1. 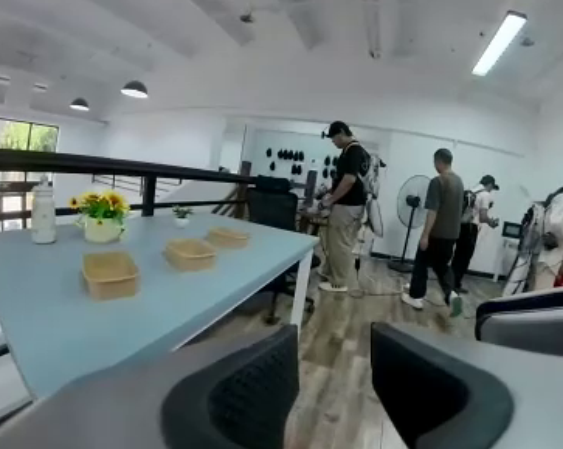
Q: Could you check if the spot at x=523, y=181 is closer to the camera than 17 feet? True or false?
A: True
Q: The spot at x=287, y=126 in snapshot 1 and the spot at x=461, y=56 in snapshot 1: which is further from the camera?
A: The spot at x=287, y=126 in snapshot 1
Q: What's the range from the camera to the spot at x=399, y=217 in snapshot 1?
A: 10.7 feet
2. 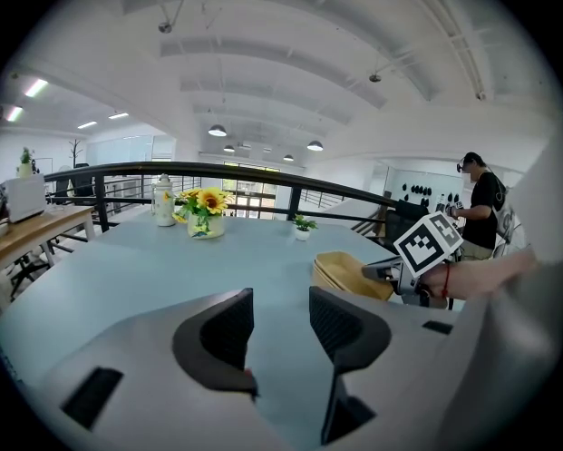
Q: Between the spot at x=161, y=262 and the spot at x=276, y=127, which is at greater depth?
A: The spot at x=276, y=127
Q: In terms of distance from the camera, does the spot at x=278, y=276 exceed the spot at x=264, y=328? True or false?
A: True
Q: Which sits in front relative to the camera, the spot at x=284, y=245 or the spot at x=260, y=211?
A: The spot at x=284, y=245
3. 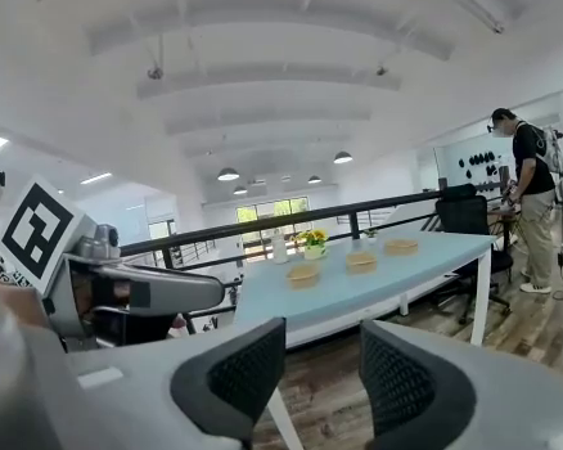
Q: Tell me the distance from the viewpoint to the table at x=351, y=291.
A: 1.8 feet
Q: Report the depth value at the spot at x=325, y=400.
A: 2.8 feet
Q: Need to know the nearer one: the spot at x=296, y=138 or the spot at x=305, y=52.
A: The spot at x=305, y=52
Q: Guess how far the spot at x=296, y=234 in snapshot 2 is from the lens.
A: 1.8 feet
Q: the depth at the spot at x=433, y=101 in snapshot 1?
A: 9.6 feet
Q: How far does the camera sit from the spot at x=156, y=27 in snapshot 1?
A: 11.2 feet
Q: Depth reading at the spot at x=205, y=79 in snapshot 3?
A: 10.1 feet
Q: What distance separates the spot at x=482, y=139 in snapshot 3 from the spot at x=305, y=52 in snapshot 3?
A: 15.4 feet
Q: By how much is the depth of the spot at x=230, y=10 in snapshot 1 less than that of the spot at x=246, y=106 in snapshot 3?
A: 3.3 feet
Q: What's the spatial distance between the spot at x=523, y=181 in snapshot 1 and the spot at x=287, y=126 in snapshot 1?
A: 17.2 feet
